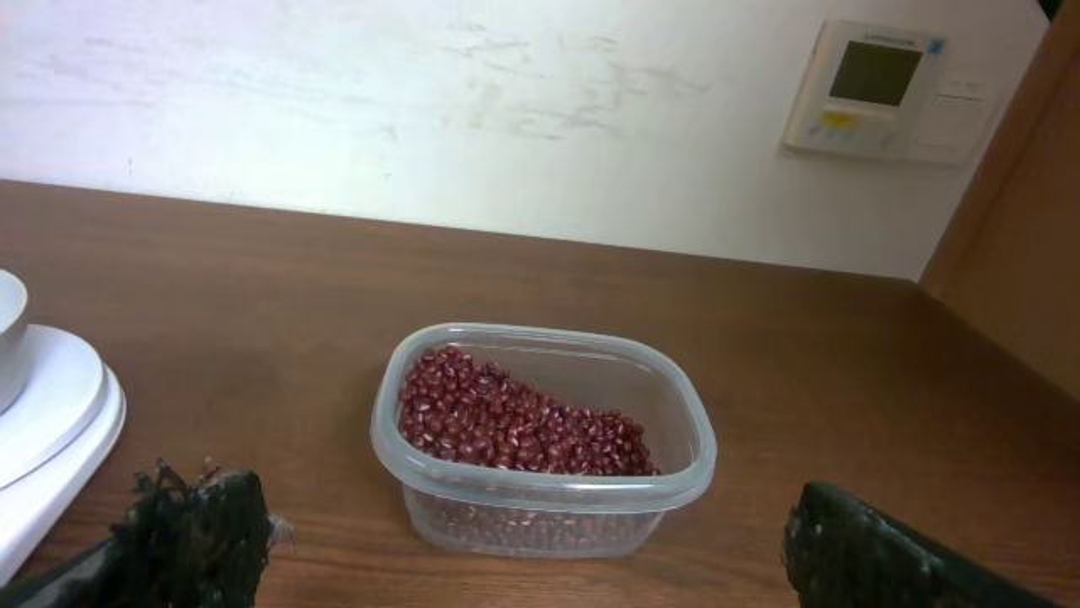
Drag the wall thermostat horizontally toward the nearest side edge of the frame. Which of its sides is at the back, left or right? left
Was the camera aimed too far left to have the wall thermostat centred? yes
